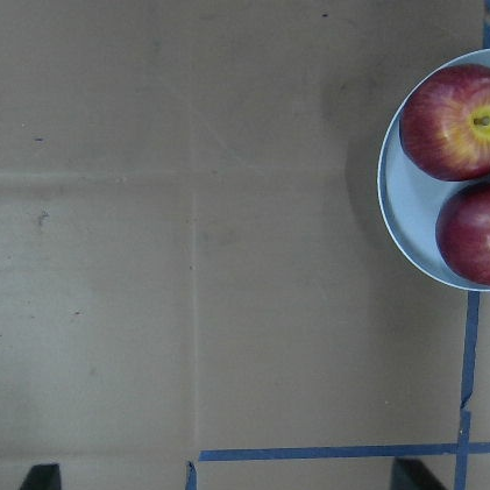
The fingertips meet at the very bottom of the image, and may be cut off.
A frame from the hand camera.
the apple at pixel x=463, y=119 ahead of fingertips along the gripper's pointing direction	21.1 centimetres
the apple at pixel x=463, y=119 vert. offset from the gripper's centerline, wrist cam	14.3 centimetres up
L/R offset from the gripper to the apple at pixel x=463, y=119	17.0 centimetres to the right
